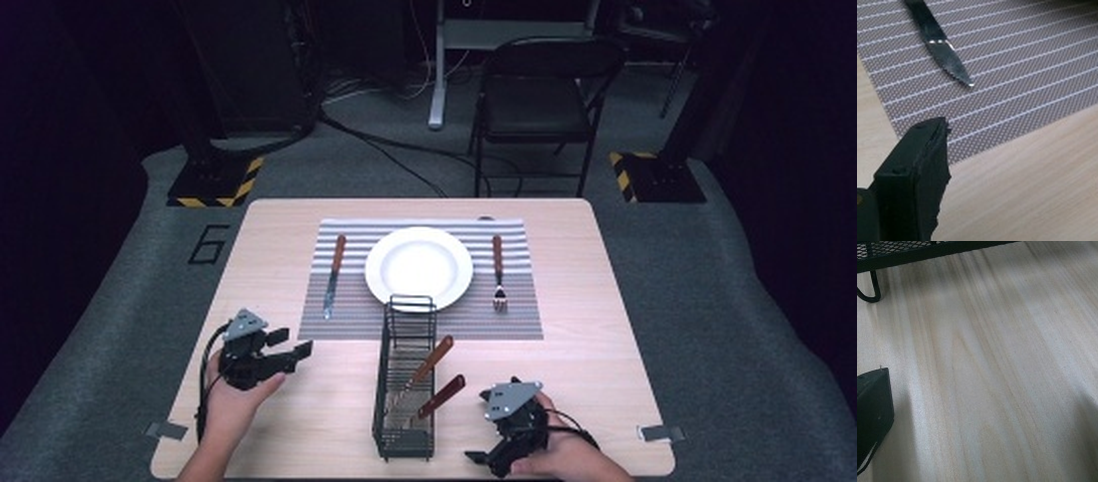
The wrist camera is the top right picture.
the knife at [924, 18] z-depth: 23.0 cm
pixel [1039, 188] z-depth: 16.4 cm
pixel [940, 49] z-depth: 21.4 cm
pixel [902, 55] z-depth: 21.0 cm
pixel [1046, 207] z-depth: 15.8 cm
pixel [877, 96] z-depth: 19.0 cm
